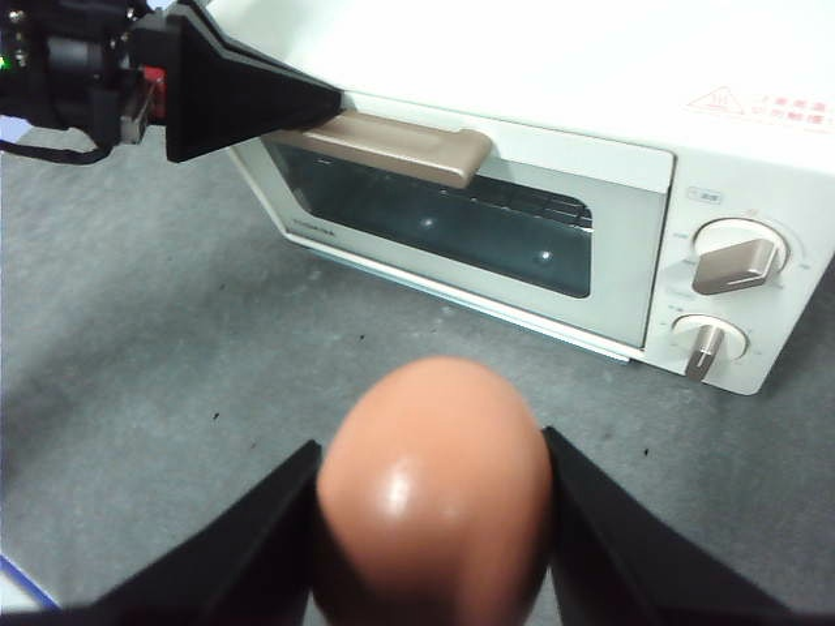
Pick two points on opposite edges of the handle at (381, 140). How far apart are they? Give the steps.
Physical span ≈ 2.4 cm
Endpoints: (376, 168), (386, 119)
Span in the image = √((386 − 376)² + (168 − 119)²) = 50 px
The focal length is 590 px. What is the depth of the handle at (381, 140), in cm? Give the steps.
Distance from the camera = focal length × physical span / span in the image = 590 × 2.4 / 50 = 28.3 cm
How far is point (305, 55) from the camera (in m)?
0.307
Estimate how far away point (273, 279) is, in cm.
50.1
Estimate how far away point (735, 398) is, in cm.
36.7
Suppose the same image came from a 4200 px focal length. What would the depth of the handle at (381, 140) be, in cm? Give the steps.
Distance from the camera = focal length × physical span / span in the image = 4200 × 2.4 / 50 = 201.6 cm
